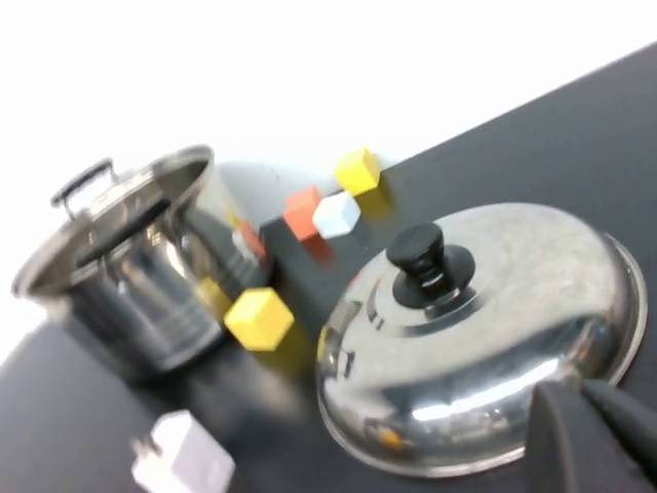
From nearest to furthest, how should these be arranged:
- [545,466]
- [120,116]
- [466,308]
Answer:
[545,466] < [466,308] < [120,116]

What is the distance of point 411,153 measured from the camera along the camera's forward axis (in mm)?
648

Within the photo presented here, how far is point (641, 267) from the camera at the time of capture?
0.35 metres

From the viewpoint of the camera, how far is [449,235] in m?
0.40

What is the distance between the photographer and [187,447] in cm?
36.9

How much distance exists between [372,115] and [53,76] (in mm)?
340

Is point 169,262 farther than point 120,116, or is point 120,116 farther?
point 120,116

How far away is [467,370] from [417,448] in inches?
1.94

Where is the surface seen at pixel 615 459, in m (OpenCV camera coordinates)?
(0.041, 0.029, 0.087)

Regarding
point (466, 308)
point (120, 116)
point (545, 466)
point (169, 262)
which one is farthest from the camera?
point (120, 116)

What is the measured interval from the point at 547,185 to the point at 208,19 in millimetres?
352

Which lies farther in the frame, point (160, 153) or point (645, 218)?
point (160, 153)

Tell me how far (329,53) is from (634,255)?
35.0 centimetres

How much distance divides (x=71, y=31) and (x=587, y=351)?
567 millimetres

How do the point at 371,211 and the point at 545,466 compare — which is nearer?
the point at 545,466

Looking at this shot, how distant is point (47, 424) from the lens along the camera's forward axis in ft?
1.86

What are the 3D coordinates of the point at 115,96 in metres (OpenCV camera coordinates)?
(-0.218, -0.168, 0.664)

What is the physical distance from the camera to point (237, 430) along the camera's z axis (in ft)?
1.38

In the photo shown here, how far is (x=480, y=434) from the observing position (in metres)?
0.30

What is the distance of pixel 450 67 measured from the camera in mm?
588

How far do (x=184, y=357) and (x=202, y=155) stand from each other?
203 millimetres

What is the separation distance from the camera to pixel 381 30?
0.57 metres

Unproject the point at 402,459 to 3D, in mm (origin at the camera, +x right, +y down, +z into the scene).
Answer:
(44, 108, 326)
